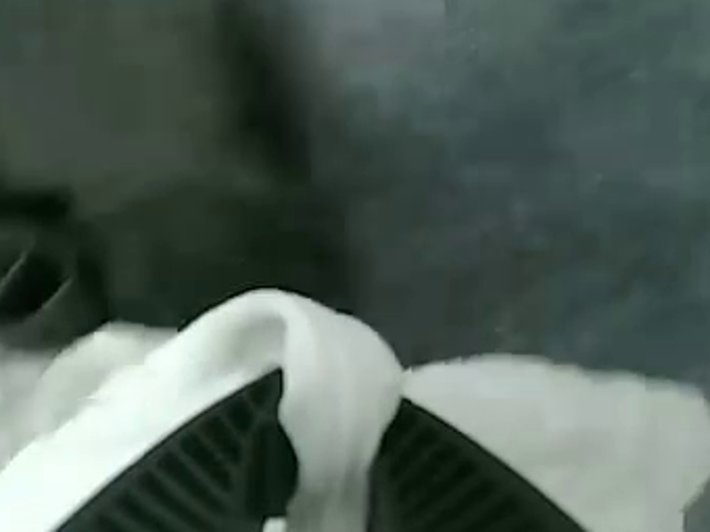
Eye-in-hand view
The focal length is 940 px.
Estimate, in the real 3D scene, the distance from the surface at column 61, row 259 to the surface at column 665, row 188. (in inches)
about 7.0 inches

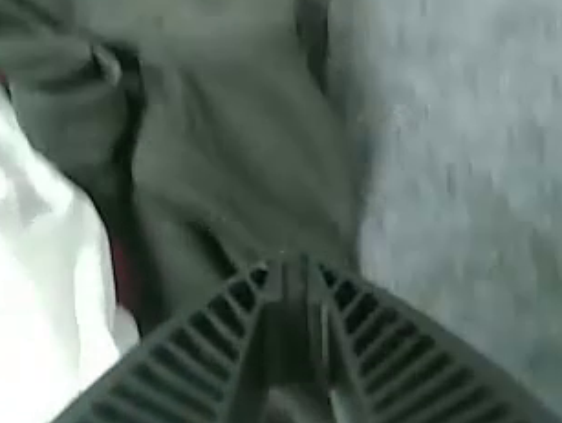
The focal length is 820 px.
Estimate, in the real 3D scene, the distance from the surface at column 555, row 112 to the surface at column 172, row 151. (in inches)
about 5.4 inches

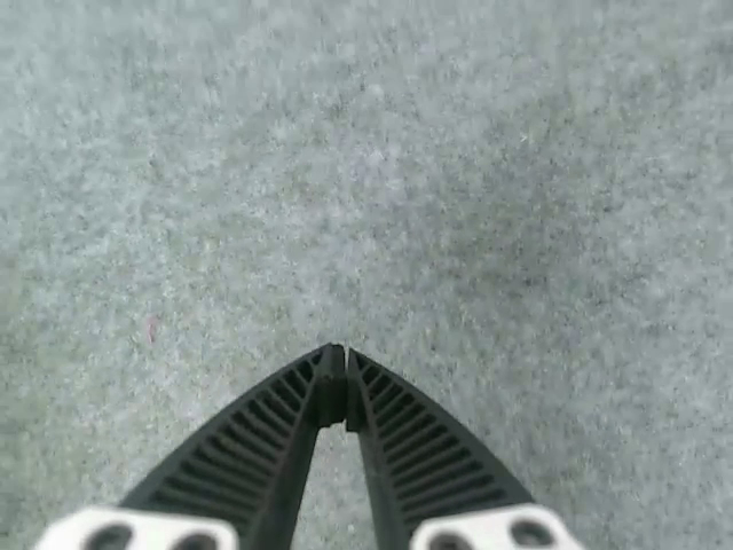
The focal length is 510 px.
Estimate, in the real 3D scene, the distance from the surface at column 684, row 100 to the surface at column 393, row 183. (in inches)
about 6.1 inches

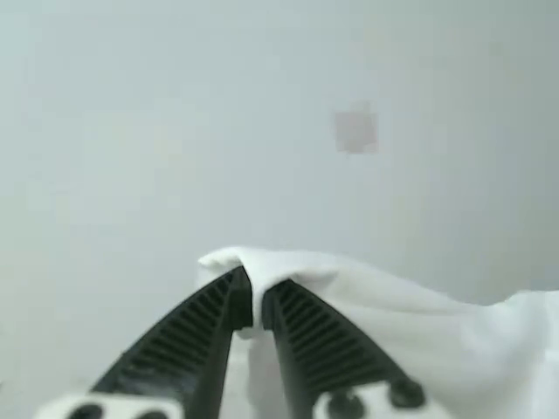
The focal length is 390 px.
Estimate, in the real 3D scene, the distance from the surface at column 509, row 283 to the surface at column 107, row 329. (in inches)
about 23.5 inches

